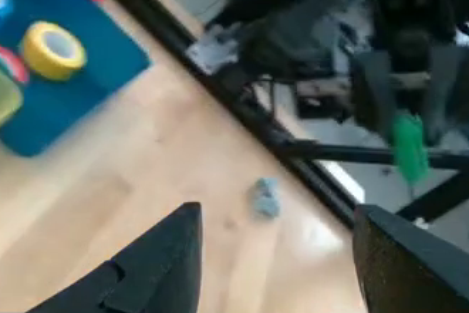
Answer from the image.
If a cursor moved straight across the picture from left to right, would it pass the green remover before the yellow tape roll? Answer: No
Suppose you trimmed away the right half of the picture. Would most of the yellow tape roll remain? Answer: Yes
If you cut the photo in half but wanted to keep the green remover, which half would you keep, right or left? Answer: Right
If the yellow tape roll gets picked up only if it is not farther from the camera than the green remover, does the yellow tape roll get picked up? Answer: No
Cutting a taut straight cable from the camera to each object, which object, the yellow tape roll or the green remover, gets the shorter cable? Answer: The green remover
